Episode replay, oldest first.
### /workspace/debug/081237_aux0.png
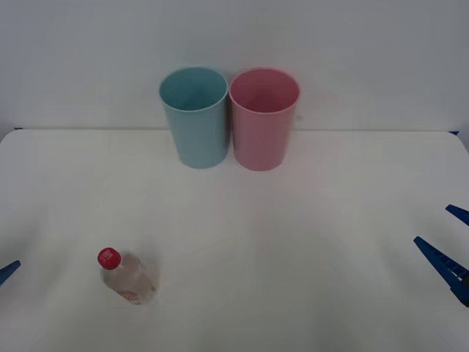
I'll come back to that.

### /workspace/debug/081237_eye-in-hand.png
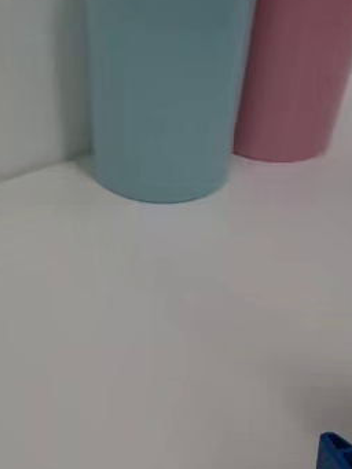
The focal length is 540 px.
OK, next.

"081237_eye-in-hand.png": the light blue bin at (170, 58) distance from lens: 48.7 cm
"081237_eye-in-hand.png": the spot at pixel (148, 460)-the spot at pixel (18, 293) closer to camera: the spot at pixel (148, 460)
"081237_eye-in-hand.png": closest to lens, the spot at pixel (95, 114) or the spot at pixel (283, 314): the spot at pixel (283, 314)
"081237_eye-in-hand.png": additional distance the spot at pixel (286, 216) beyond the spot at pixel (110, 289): 11.0 cm
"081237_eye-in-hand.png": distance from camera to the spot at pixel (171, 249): 49.5 cm
